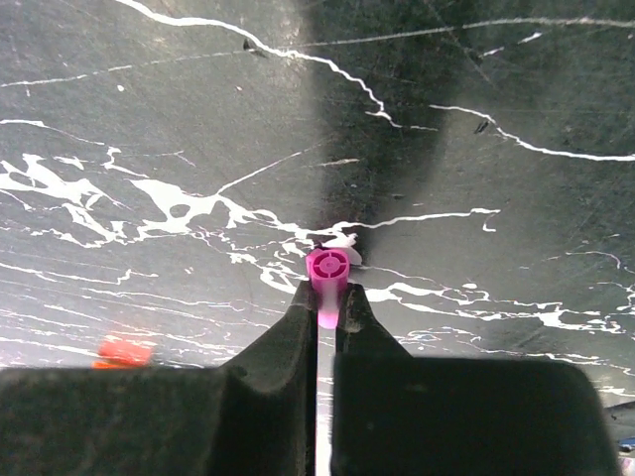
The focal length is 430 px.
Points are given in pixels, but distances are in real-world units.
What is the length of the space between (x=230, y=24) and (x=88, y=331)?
0.807 ft

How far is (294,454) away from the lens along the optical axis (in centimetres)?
6.4

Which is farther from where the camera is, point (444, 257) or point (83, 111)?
point (444, 257)

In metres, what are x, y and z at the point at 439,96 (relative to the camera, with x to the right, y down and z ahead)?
(0.023, -0.026, 0.078)

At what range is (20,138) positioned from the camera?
0.368 feet

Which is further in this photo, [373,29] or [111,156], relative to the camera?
[111,156]

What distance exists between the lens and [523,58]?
0.07m

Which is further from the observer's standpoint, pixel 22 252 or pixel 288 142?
pixel 22 252

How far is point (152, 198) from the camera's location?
127mm

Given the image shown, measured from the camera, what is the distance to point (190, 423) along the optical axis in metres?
0.03

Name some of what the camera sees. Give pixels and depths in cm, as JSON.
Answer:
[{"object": "purple cap", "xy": [328, 266], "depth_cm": 13.0}]

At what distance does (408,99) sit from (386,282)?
0.08 meters

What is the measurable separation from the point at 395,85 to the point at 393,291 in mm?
89

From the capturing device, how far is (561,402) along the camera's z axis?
3.1cm

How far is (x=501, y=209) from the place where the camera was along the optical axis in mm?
103

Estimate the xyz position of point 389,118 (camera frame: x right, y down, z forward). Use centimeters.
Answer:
(1.4, -2.4, 8.5)

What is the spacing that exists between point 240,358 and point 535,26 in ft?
0.25

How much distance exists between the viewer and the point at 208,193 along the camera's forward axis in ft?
0.39
